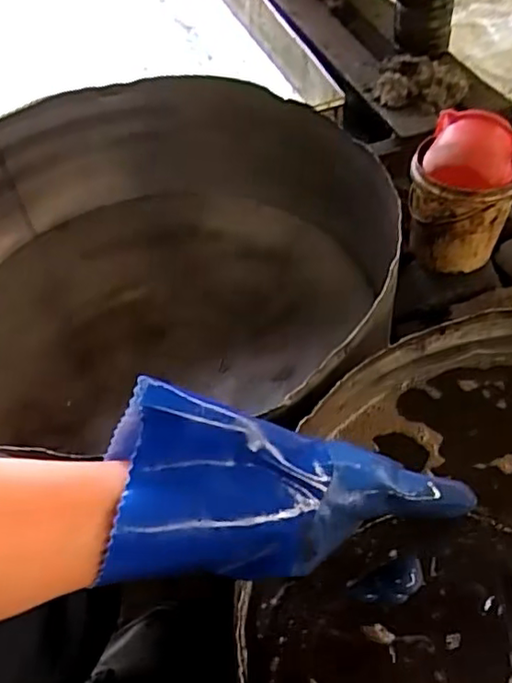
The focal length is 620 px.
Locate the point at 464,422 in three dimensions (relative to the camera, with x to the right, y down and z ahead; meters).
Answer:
(0.204, 0.079, 0.603)

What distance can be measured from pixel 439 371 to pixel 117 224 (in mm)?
609

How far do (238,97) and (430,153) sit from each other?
0.328 m

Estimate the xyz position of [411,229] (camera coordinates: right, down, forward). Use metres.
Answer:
(0.277, -0.199, 1.119)

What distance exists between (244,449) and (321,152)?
23.80 inches

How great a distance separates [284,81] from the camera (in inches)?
52.33

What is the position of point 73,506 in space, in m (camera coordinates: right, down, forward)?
(-0.097, 0.088, 0.331)

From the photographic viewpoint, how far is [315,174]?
885mm

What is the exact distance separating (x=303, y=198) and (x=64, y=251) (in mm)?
380

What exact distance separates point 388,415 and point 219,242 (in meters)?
0.480

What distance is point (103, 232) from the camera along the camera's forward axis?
1027 mm

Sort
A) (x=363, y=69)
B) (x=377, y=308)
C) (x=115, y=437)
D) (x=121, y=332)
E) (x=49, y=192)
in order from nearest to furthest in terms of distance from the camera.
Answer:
(x=115, y=437) → (x=377, y=308) → (x=121, y=332) → (x=49, y=192) → (x=363, y=69)

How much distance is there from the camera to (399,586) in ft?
1.292

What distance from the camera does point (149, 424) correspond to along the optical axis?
0.348 m

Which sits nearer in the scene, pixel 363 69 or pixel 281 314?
pixel 281 314

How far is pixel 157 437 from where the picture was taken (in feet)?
1.145

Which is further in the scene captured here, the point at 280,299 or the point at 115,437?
the point at 280,299

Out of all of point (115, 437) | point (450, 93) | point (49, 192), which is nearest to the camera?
point (115, 437)

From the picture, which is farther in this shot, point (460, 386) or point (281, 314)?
point (281, 314)

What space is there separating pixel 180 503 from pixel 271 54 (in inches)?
46.87

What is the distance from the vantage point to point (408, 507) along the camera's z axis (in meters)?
0.372

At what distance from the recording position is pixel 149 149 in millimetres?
988

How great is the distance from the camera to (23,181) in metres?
0.947
